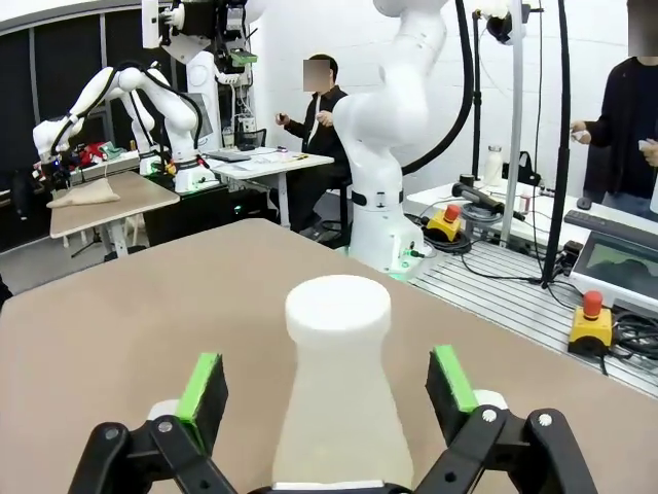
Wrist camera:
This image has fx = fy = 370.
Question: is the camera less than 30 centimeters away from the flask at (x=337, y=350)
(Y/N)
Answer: Y.

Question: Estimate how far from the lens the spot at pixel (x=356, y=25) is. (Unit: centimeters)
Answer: 294.5 centimeters.

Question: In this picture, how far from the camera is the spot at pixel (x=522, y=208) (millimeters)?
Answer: 1041 millimeters.

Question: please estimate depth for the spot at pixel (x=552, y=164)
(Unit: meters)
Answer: 2.145 meters.

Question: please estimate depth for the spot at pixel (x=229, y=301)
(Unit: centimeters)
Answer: 50.7 centimeters.

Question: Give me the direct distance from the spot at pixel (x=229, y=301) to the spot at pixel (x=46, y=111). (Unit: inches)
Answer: 177.8 inches.

